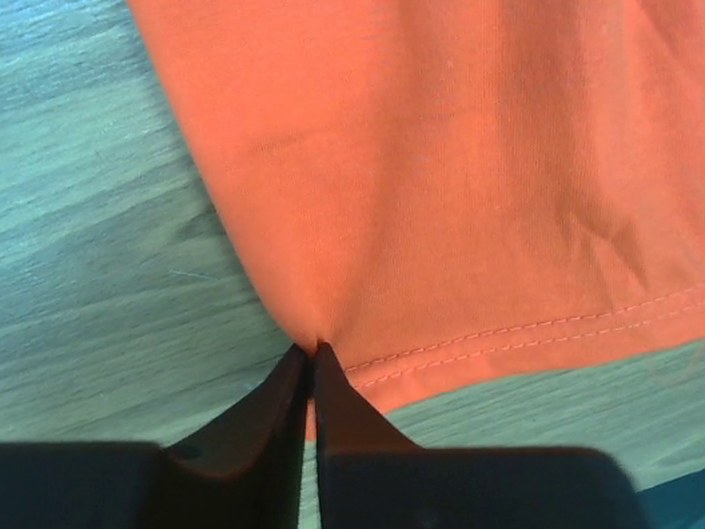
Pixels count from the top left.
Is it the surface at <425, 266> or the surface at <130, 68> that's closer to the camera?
The surface at <130, 68> sits closer.
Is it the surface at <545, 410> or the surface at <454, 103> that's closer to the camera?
The surface at <454, 103> sits closer.
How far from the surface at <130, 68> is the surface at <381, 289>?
Around 0.082m.
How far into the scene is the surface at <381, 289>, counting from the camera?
Approximately 0.147m.
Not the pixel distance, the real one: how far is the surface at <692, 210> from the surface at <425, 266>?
It's about 0.084m.
